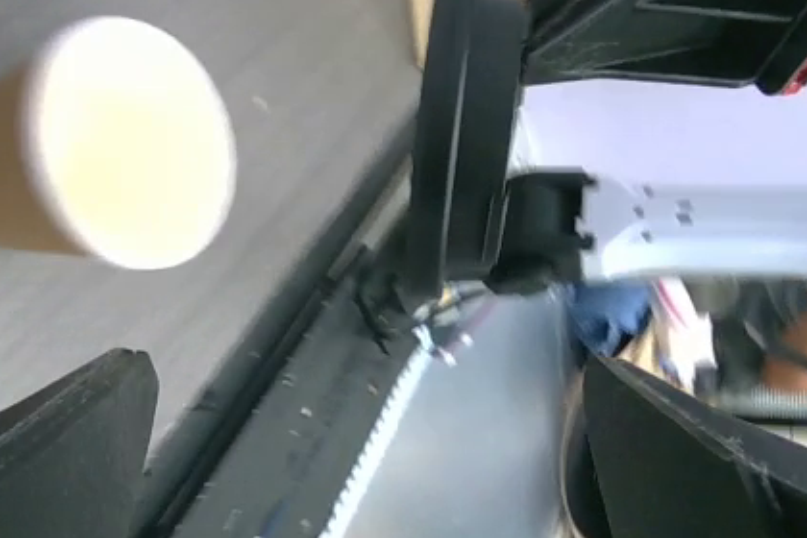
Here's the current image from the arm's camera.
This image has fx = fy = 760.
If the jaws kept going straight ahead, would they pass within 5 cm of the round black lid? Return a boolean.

true

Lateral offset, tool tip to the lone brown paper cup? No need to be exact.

9 cm to the left

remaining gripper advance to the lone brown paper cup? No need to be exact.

~10 cm

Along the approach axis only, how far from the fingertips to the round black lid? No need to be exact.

~4 cm

